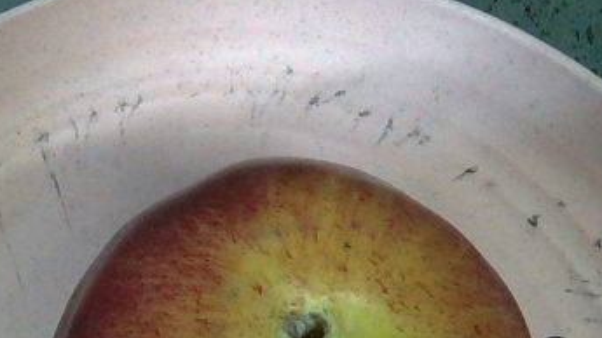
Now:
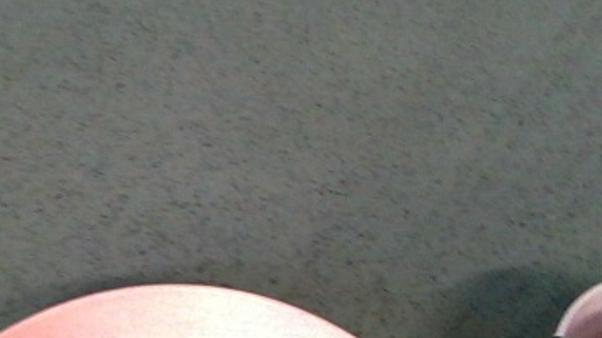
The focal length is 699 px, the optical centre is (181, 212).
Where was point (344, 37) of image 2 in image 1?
out of view
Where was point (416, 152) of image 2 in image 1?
out of view
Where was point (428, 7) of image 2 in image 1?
out of view
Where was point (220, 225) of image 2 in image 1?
out of view
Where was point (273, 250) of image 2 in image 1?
out of view
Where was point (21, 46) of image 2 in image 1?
out of view
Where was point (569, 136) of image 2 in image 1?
out of view
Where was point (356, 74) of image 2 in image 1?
out of view
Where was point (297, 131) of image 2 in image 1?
out of view
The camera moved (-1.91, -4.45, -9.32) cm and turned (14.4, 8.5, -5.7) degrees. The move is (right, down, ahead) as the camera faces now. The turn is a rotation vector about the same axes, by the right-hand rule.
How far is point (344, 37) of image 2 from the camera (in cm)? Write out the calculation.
Match in image 1: out of view, so can't triangulate
Estimated depth ≈ 41.6 cm
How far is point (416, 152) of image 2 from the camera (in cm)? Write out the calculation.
Match in image 1: out of view, so can't triangulate
Estimated depth ≈ 36.7 cm
